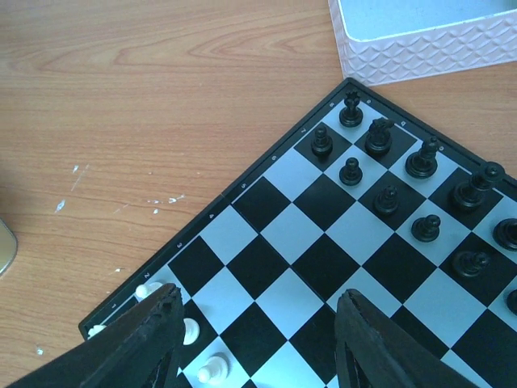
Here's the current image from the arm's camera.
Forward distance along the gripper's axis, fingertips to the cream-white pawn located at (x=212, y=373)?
0.045 meters or so.
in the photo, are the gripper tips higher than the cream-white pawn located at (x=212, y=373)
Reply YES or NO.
YES.
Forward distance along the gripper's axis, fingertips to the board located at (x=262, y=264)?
0.097 meters or so.
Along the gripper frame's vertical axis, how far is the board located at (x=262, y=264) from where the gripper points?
For the arm to point straight at the board located at (x=262, y=264), its up/down shift in the gripper's own frame is 0.069 meters down.
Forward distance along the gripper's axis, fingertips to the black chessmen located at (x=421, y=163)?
0.123 meters or so.
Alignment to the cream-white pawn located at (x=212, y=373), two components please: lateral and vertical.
Translate 0.029 meters to the left and 0.109 meters down.
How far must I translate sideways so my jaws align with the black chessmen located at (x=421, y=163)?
0.103 meters to the right.
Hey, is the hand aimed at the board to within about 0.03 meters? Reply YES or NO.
NO
